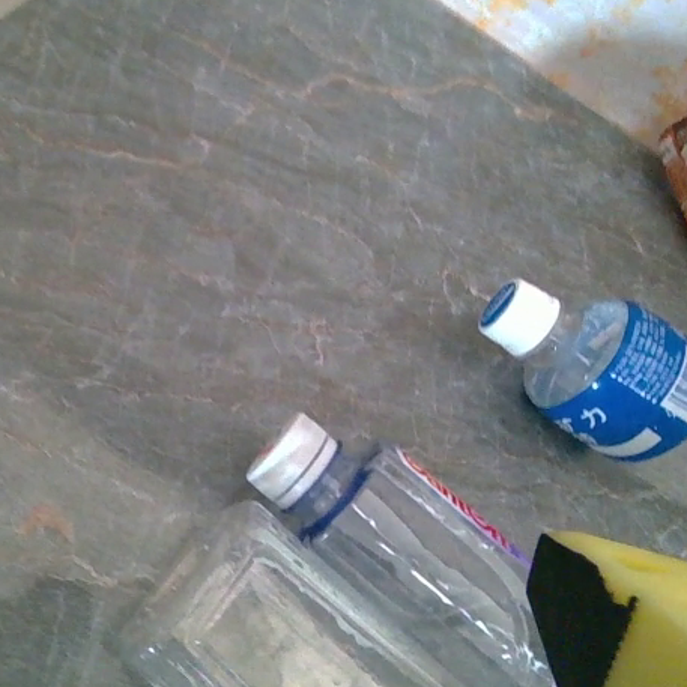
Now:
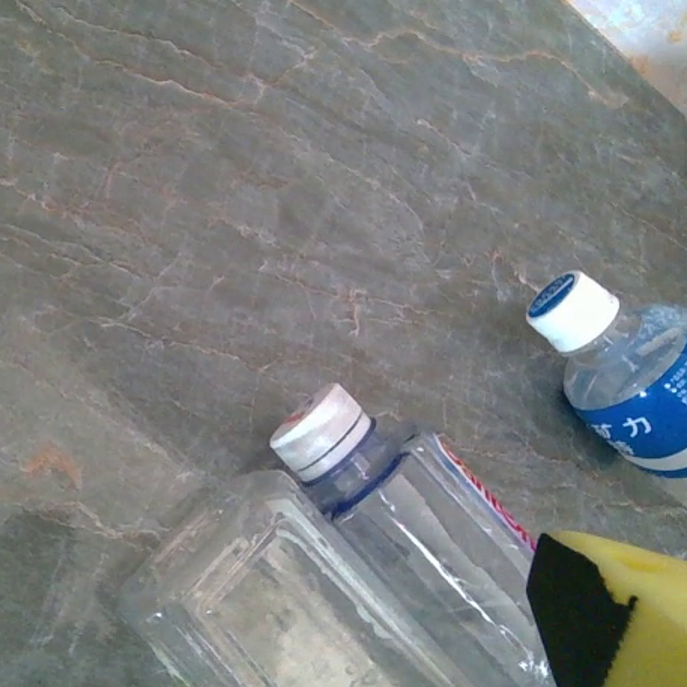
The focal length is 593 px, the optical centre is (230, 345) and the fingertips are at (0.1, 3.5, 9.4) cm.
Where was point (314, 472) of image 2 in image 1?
[290, 499]
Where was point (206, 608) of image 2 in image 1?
[194, 638]
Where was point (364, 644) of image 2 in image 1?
[351, 655]
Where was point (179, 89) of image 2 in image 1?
[129, 158]
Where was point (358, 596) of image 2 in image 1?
[337, 609]
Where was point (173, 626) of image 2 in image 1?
[166, 659]
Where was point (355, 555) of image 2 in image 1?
[334, 572]
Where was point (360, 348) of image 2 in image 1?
[325, 376]
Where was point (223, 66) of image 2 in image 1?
[167, 132]
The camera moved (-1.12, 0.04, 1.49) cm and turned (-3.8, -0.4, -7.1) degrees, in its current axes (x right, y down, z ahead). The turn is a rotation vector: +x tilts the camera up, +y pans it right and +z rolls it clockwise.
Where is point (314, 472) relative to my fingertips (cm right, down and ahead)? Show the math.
Same point in image 1: (290, 499)
Lens distortion: small
With the camera's turn undone = (290, 499) rotated by (3.8, 0.4, 7.1) degrees = (276, 464)
Disparity in x = 276 - 314 = -38 px
Pixels from centre = 276 - 230 = 46 px
Depth = (focal length · move right - pixels from centre · move ahead) / disparity = (593 · (-1.12) - 46 · 1.49) / (-38) = (-664.16 - 68.54) / (-38) = -732.7 / (-38) = 19.3 cm
Right of the camera = (x - centre x) · depth / focal length = (314 - 230) · 19.3 / 593 = 2.7 cm
Down from the camera = (y - centre y) · depth / focal length = (472 - 345) · 19.3 / 593 = 4.1 cm
From the fingertips = (right, down, depth) - fingertips = (2.7, 4.1, 19.3) - (0.1, 3.5, 9.4) = (2.6, 0.6, 9.9) cm
Is that point where the fingertips would close? no
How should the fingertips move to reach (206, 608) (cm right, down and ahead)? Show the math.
Same point in image 1: (194, 638)
Lens distortion: small
With the camera's turn undone = (194, 638) rotated by (3.8, 0.4, 7.1) degrees = (167, 584)
Disparity in x = 167 - 206 = -39 px
Pixels from centre = 167 - 230 = -63 px
Depth = (focal length · move right - pixels from centre · move ahead) / disparity = (593 · (-1.12) - (-63) · 1.49) / (-39) = (-664.16 - (-93.87)) / (-39) = -570.29 / (-39) = 14.6 cm
Right of the camera = (x - centre x) · depth / focal length = (206 - 230) · 14.6 / 593 = -0.6 cm
Down from the camera = (y - centre y) · depth / focal length = (608 - 345) · 14.6 / 593 = 6.5 cm
From the fingertips = (right, down, depth) - fingertips = (-0.6, 6.5, 14.6) - (0.1, 3.5, 9.4) = (-0.7, 3.0, 5.2) cm
Is that point where the fingertips would close? no
